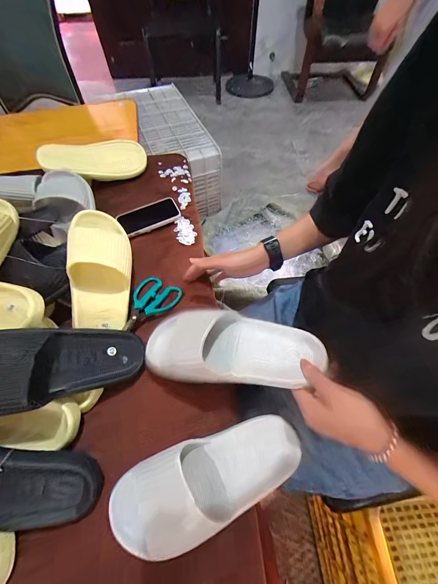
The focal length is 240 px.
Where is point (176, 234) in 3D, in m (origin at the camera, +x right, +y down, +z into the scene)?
(-0.099, -0.135, 0.573)

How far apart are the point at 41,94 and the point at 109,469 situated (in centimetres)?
136.7

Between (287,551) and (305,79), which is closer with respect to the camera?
(287,551)

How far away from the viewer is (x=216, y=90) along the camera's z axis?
2.283m

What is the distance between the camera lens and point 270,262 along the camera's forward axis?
441 millimetres

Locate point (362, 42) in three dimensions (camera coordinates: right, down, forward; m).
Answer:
(1.120, -1.956, 1.903)

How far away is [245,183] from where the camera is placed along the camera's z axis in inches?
53.64

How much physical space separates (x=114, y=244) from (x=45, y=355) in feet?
0.717

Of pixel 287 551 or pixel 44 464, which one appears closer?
pixel 44 464

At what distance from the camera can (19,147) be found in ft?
2.857

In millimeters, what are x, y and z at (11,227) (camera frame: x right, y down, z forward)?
(-346, -108, 405)

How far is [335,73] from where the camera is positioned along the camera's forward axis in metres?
2.017

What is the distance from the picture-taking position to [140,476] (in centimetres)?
32.4

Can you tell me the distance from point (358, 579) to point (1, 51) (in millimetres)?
1692

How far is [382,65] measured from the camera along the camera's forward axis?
1924mm

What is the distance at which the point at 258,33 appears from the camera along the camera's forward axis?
1994 millimetres

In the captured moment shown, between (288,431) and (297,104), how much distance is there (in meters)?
2.540

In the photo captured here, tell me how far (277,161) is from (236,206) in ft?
2.137

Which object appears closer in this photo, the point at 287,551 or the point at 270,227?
the point at 287,551

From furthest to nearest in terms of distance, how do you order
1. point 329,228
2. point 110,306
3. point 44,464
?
point 110,306, point 329,228, point 44,464

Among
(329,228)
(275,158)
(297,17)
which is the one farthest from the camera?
(297,17)

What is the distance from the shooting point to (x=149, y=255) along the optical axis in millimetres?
536

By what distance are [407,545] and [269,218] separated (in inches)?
45.01
